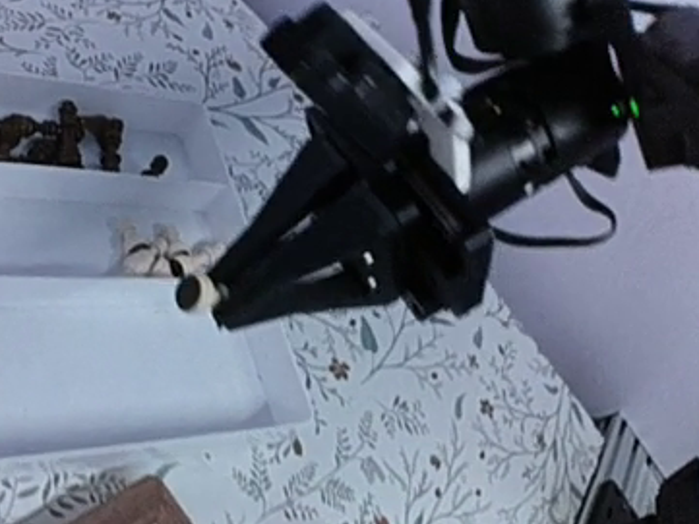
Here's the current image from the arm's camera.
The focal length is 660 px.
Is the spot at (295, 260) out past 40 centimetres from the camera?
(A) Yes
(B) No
(B) No
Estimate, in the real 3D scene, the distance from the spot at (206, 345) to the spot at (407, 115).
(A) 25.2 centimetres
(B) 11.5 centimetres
(A) 25.2 centimetres
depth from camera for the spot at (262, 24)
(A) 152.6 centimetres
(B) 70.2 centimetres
(B) 70.2 centimetres
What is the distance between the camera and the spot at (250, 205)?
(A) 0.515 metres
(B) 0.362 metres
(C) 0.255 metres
(A) 0.515 metres
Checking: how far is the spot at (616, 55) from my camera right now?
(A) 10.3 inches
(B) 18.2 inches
(A) 10.3 inches
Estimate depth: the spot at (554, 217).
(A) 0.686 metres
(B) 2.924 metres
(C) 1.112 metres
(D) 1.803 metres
(A) 0.686 metres
